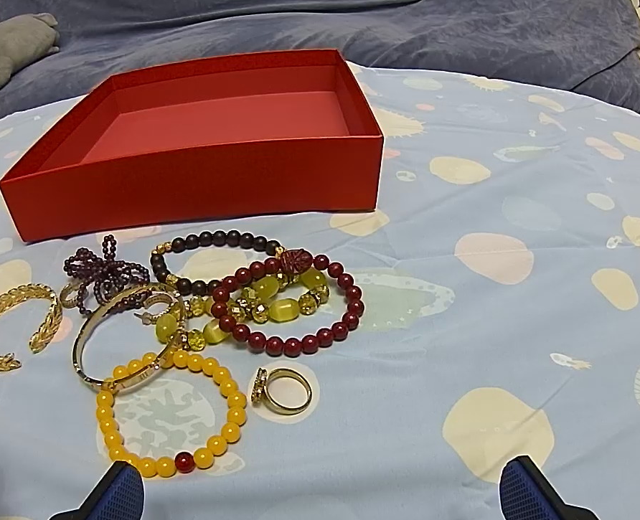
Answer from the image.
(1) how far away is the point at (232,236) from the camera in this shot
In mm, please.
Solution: approx. 246 mm
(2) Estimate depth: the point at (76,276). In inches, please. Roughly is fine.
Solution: approx. 9 in
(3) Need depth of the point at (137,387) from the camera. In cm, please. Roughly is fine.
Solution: approx. 17 cm
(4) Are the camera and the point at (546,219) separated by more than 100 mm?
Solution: yes
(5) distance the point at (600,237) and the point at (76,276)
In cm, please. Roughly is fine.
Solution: approx. 33 cm
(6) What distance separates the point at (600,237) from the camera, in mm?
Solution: approx. 263 mm
